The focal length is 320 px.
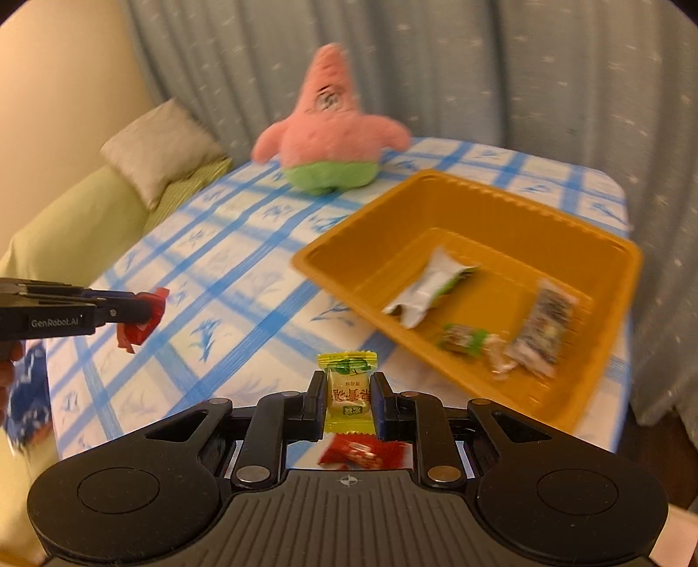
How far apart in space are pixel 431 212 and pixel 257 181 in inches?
16.50

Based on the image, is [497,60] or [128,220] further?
[128,220]

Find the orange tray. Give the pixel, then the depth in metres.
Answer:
(441,192), 0.365 metres

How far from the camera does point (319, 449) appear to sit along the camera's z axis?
9.38 inches

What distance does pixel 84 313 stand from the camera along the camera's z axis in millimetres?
152

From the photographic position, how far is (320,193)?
1.733 ft

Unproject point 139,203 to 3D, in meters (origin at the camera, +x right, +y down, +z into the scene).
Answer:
(-0.900, -0.425, 1.155)

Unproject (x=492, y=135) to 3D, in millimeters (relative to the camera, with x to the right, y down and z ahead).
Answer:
(296, -341, 563)

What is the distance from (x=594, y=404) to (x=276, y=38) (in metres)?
1.063

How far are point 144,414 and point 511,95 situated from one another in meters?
0.829

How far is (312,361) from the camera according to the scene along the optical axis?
30.2 cm

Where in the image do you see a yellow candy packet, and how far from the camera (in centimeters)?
[349, 388], 13.8 centimeters

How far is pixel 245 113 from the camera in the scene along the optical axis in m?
1.031

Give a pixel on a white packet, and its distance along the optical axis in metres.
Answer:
[425,292], 0.295 metres

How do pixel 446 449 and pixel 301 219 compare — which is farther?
pixel 301 219

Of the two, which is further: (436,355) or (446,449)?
(436,355)

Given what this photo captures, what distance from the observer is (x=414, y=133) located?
77.9cm

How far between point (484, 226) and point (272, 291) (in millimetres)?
259

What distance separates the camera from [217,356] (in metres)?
0.331

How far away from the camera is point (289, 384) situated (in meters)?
0.288
